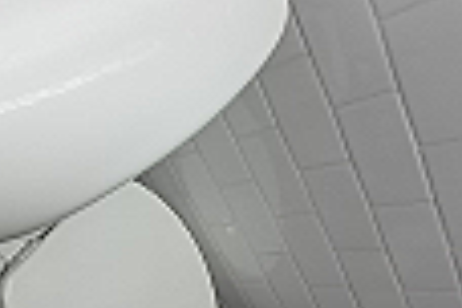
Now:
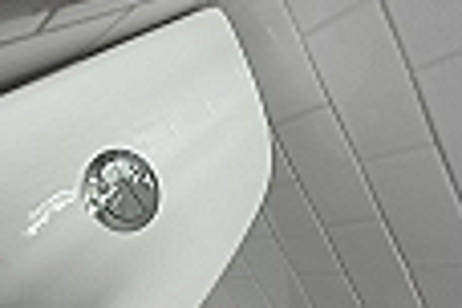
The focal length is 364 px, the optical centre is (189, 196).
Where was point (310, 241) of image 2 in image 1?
[316, 128]
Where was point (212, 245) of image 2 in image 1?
[230, 59]
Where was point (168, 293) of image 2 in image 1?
[185, 84]
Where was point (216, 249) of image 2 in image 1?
[234, 65]
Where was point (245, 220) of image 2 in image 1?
[262, 52]
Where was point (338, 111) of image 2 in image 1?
out of view
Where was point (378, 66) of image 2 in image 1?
out of view
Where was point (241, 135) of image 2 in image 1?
out of view
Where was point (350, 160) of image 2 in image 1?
[369, 20]
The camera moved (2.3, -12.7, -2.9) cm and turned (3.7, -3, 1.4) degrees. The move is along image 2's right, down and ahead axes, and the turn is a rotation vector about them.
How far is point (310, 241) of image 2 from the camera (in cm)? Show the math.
Match in image 1: (316, 128)
Lens distortion: small
Corrected for the turn = (316, 128) rotated by (-3.7, 3, -1.4) degrees = (335, 148)
Parallax in y = 148 − 241 = -93 px
Pixels from centre = 148 − 196 = -48 px
Depth = (focal length × move down − pixels from centre × move ahead) / parallax = (364 × (-12.7) − (-48) × (-2.9)) / (-93) = (-4622.8 − 139.2) / (-93) = -4762 / (-93) = 51.2 cm
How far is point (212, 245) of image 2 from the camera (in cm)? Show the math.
Match in image 1: (230, 59)
Lens distortion: small
Corrected for the turn = (230, 59) rotated by (-3.7, 3, -1.4) degrees = (245, 83)
Parallax in y = 83 − 245 = -162 px
Pixels from centre = 83 − 196 = -113 px
Depth = (focal length × move down − pixels from centre × move ahead) / parallax = (364 × (-12.7) − (-113) × (-2.9)) / (-162) = (-4622.8 − 327.7) / (-162) = -4950.5 / (-162) = 30.6 cm
